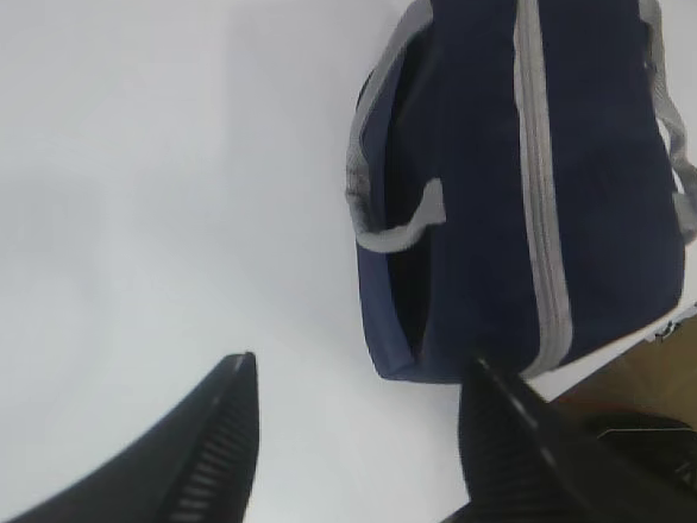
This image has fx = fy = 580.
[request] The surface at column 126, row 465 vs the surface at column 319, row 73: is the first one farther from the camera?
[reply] nope
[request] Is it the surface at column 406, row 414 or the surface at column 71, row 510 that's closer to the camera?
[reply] the surface at column 71, row 510
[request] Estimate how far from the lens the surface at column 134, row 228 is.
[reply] about 46.3 cm
